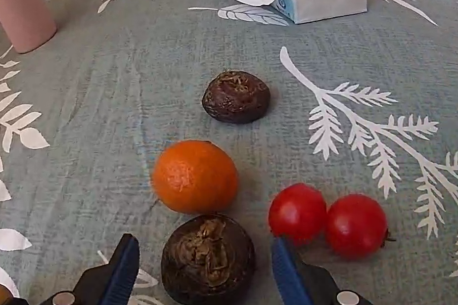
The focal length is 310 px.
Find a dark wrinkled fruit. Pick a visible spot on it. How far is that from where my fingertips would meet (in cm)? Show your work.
Where the fingertips would meet: pixel (204, 249), depth ≈ 12.9 cm
Dark wrinkled fruit: pixel (210, 254), depth ≈ 11.4 cm
Ahead = object depth − fingertip depth = 11.4 − 12.9 = -1.5 cm
Right of the fingertips ≈ 0.2 cm
Down from the fingertips ≈ -0.2 cm
Distance = √(ahead² + right² + down²) = √((-1.5)² + 0.2² + (-0.2)²) = 1.5 cm
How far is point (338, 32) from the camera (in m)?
0.228
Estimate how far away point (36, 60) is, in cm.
28.8
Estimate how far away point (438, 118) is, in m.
0.161
